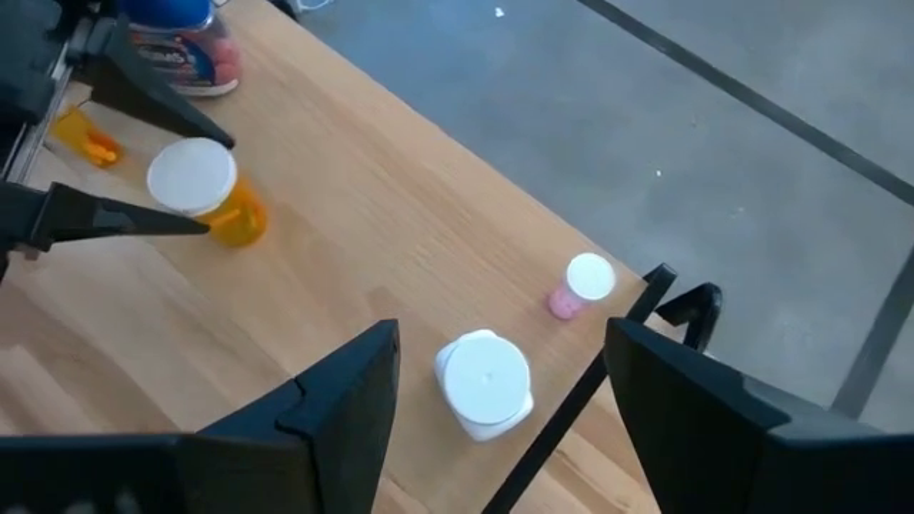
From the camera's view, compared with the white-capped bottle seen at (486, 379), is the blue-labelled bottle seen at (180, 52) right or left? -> Left
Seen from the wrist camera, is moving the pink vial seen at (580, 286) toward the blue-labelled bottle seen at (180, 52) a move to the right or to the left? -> Left
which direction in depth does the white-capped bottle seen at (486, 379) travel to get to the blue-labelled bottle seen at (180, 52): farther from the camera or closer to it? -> Farther
